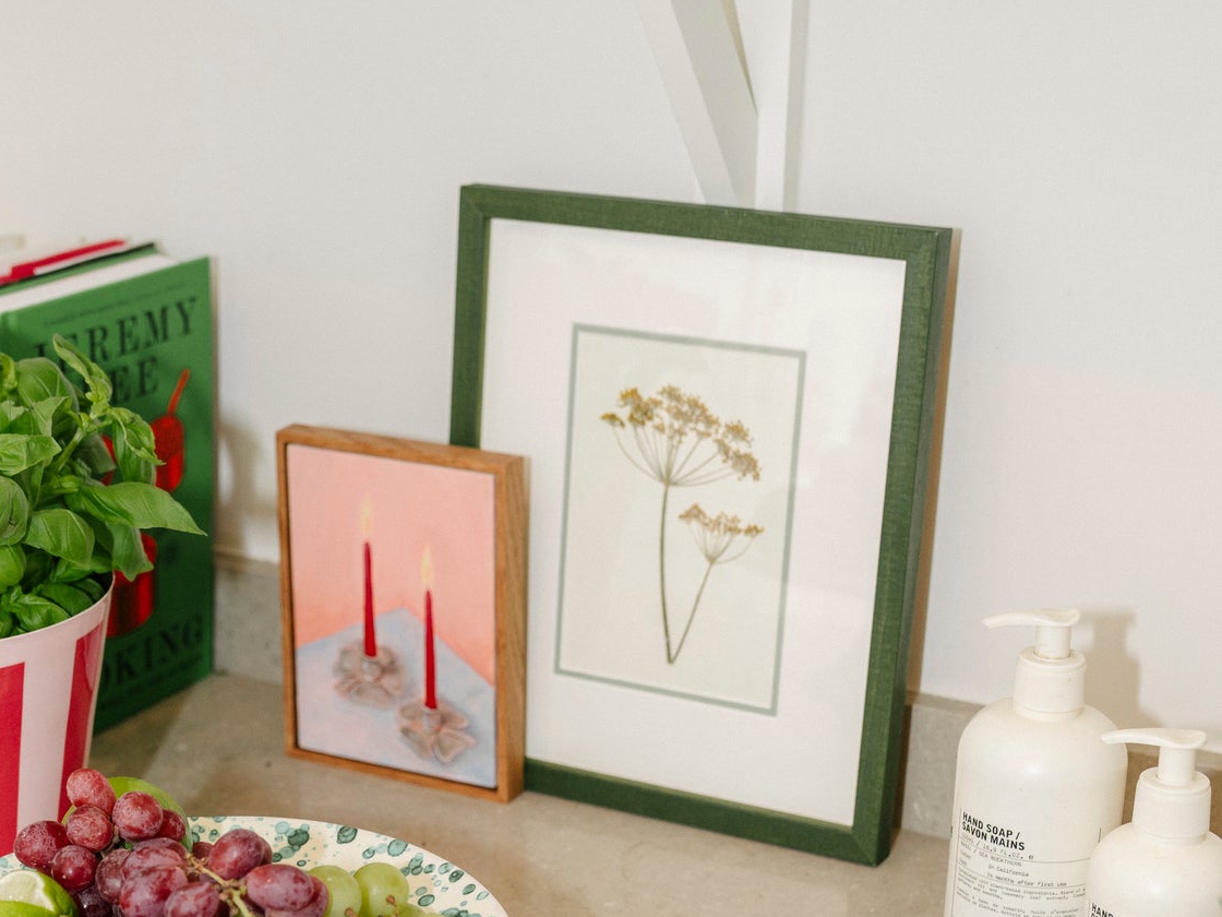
the depth at the hand soap bottle at (1029, 837)? A rough figure will do. Don't use digits. one hundred forty-three centimetres
